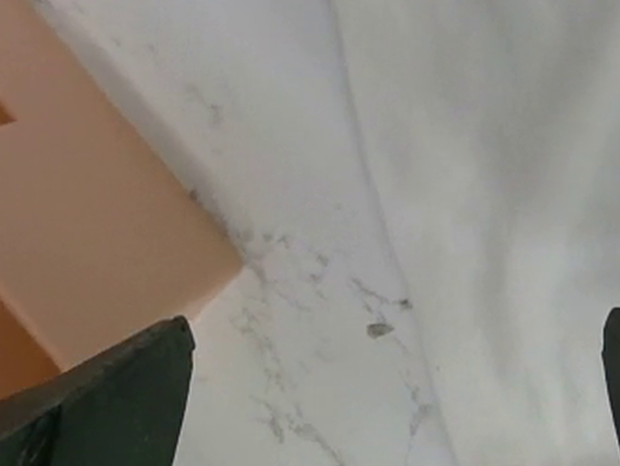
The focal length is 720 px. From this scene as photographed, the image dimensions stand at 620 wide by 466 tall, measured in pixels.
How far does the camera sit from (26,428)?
0.09 m

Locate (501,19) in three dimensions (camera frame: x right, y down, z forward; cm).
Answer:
(5.6, -6.2, 20.6)

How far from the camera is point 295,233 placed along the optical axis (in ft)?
0.87

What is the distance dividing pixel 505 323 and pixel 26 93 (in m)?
0.18

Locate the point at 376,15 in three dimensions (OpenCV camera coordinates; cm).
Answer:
(2.1, -6.8, 22.5)

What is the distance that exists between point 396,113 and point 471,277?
60 mm

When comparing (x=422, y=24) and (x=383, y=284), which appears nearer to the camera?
(x=422, y=24)

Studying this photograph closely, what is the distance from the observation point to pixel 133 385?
12.2cm

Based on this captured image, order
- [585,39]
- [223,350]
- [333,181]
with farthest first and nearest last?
1. [223,350]
2. [333,181]
3. [585,39]

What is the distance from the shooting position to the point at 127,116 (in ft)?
0.94

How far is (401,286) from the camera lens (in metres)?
0.25

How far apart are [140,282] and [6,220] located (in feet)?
0.14

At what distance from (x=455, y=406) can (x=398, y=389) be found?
22 mm

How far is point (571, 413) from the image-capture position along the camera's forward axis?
23.5 centimetres

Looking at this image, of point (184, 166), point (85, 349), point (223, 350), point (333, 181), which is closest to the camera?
point (85, 349)

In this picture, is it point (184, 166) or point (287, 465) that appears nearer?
point (184, 166)

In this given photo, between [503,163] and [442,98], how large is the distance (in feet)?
0.09

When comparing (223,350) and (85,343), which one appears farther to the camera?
(223,350)

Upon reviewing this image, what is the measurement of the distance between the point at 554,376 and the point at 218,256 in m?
0.13

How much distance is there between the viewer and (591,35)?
0.640ft

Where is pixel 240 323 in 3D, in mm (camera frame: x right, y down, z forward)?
(-27, 36, 294)

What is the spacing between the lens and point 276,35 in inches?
9.61

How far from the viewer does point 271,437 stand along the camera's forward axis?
30.6cm
